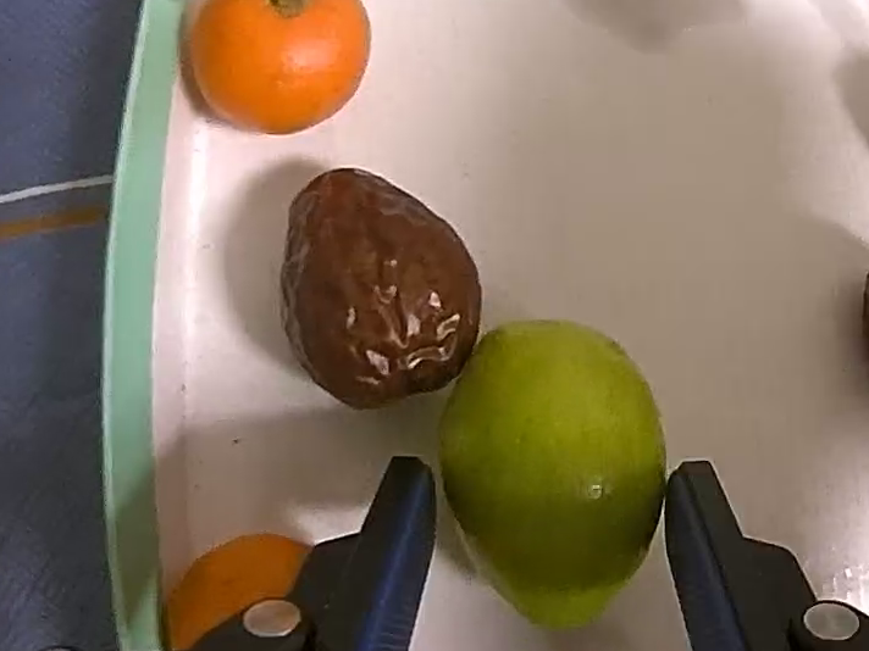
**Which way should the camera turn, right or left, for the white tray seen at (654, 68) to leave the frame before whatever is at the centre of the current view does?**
left

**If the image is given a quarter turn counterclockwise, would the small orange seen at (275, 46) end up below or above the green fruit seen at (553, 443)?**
below

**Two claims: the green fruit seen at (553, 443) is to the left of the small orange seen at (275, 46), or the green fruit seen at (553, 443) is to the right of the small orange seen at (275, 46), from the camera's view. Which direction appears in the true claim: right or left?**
right

